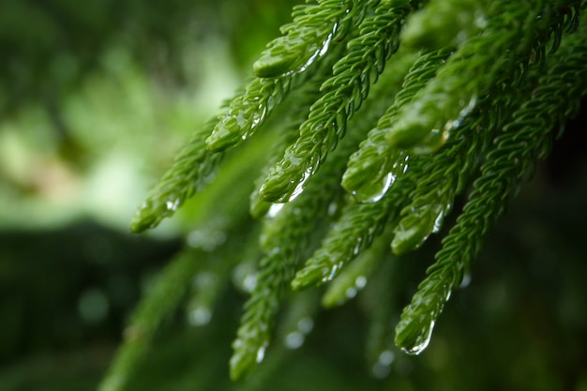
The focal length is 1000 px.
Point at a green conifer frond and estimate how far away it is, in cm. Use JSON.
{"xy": [285, 257], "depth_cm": 18.4}
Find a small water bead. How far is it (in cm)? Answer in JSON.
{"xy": [373, 189], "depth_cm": 14.1}
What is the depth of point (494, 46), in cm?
13.3
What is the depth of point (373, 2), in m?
0.155
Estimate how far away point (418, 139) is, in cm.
12.7
